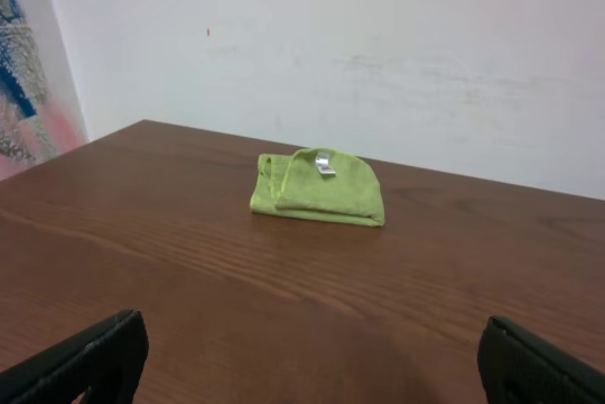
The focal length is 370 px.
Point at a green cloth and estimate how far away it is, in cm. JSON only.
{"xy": [301, 194], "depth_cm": 45.6}
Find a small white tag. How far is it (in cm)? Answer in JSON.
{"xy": [322, 157], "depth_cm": 50.0}
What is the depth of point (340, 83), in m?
0.625
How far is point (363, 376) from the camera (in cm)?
27.6
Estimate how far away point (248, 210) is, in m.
0.469
